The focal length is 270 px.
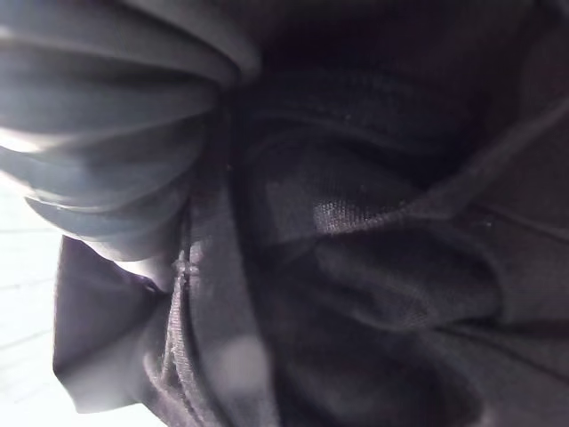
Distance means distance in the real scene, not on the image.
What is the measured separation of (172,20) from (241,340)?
6.3 cm

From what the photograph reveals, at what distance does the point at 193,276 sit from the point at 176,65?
0.148 ft

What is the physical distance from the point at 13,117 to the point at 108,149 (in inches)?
0.56

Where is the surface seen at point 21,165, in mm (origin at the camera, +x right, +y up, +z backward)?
(-53, 12, -55)

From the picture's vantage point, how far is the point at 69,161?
5.3 centimetres

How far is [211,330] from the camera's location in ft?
0.211

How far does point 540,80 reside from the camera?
0.054 metres

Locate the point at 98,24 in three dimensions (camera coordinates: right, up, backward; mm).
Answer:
(-24, 27, -36)

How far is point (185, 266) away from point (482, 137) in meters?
0.075

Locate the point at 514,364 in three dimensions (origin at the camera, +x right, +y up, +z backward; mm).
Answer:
(47, -28, -52)

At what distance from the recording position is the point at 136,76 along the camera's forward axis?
0.046 metres

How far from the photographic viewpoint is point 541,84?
54mm

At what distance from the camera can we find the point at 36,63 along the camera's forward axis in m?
0.038

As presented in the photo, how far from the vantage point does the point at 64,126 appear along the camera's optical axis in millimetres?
44

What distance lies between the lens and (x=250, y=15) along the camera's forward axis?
0.157ft

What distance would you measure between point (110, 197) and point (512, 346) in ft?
0.293

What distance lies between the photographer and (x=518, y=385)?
0.170 feet

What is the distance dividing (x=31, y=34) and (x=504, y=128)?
84mm
